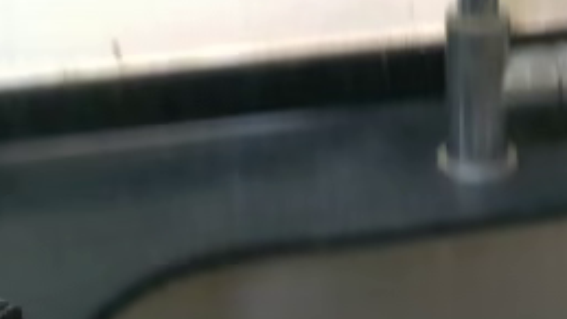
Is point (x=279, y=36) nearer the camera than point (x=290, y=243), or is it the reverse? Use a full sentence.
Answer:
Measured from the camera, the closer of point (x=279, y=36) and point (x=290, y=243) is point (x=290, y=243).
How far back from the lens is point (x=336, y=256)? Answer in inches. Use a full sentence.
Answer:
The range from the camera to point (x=336, y=256) is 15.5 in.
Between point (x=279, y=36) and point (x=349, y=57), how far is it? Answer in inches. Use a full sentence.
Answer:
The distance from point (x=349, y=57) to point (x=279, y=36) is 2.1 in.
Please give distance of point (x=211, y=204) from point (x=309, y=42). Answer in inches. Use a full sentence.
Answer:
The direct distance between point (x=211, y=204) and point (x=309, y=42) works out to 5.7 in.
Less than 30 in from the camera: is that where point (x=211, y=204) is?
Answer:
yes
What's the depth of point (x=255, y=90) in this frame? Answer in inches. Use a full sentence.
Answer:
The photo places point (x=255, y=90) at a depth of 20.1 in.
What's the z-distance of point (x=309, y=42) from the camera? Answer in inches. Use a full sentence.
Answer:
From the lens, point (x=309, y=42) is about 20.1 in away.
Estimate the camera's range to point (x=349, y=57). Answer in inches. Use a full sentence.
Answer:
Relative to the camera, point (x=349, y=57) sits at a depth of 19.7 in.
